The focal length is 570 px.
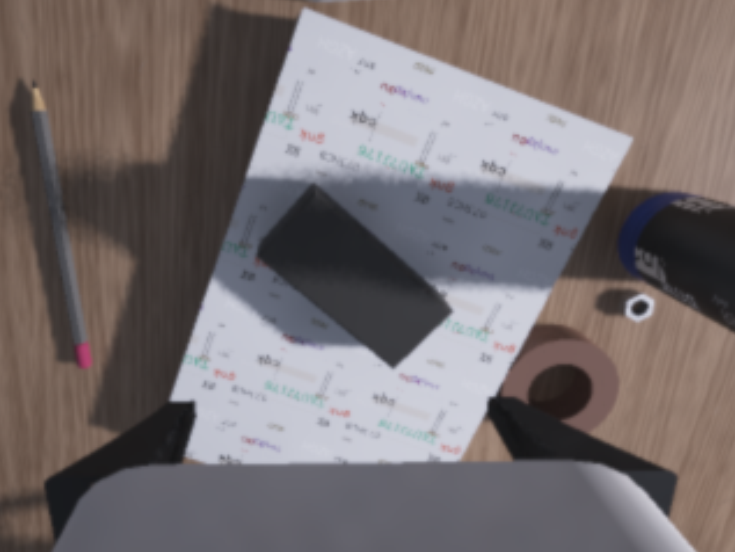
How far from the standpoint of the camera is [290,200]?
0.250 m

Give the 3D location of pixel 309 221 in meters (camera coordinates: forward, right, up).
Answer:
(0.230, -0.025, 0.022)

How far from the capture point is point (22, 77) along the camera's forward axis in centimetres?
23.6

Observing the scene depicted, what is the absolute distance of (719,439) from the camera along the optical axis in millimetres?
343

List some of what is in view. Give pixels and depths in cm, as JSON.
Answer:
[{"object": "pencil", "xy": [59, 228], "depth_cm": 25.3}, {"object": "nut", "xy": [641, 309], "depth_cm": 30.8}, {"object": "block", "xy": [353, 277], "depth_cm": 24.0}, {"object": "book", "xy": [437, 205], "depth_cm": 25.9}]

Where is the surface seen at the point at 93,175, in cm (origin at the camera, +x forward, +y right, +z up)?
(25.4, -13.1, 4.8)

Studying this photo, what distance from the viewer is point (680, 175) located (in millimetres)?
291

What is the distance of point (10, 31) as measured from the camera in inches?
9.06

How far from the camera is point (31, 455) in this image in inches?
11.68

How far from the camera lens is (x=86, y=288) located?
271 mm

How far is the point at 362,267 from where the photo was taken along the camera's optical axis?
23.9cm

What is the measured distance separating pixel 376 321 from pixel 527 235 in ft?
0.264
